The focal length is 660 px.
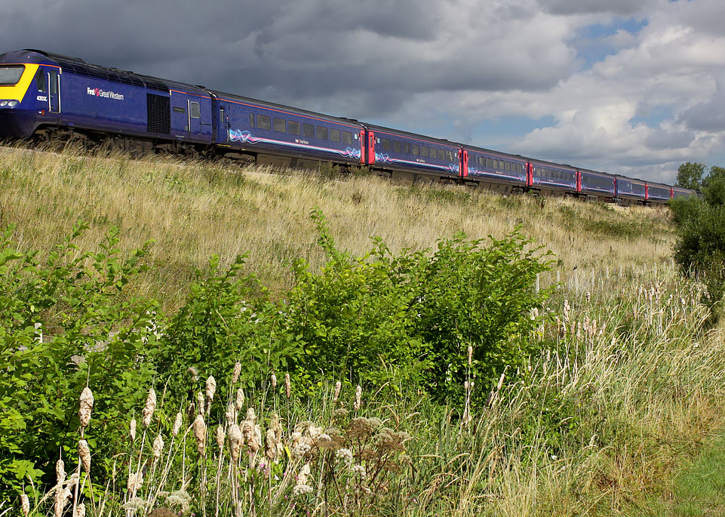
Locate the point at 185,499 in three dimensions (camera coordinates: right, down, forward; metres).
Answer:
(-0.62, 0.85, 2.27)

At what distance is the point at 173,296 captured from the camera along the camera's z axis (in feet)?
24.2

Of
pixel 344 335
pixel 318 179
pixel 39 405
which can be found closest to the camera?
pixel 39 405

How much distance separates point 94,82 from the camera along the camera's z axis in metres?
17.1

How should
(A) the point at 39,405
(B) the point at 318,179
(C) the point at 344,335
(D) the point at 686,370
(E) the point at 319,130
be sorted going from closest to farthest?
(A) the point at 39,405, (C) the point at 344,335, (D) the point at 686,370, (B) the point at 318,179, (E) the point at 319,130

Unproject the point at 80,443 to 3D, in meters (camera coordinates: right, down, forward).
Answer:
(-0.91, 0.59, 2.07)

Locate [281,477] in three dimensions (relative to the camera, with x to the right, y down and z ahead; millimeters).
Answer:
(-435, 1167, 3471)

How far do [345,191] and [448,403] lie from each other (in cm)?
1459

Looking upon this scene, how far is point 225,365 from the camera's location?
4.08 metres

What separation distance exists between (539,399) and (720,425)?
236 cm

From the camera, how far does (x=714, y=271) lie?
1167 centimetres

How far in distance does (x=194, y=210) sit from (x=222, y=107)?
32.6 feet

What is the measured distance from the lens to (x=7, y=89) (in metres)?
15.7

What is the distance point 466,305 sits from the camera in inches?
220

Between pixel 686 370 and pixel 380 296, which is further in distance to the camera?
pixel 686 370

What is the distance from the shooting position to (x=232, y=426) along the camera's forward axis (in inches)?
89.7

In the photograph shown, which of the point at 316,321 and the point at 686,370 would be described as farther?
the point at 686,370

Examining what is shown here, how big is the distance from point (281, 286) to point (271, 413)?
4341 millimetres

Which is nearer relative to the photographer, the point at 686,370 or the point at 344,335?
the point at 344,335

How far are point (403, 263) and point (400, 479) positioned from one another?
2.81m

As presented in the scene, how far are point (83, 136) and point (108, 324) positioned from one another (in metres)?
14.8

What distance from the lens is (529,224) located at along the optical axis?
2047cm

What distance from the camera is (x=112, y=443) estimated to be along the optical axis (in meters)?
3.31
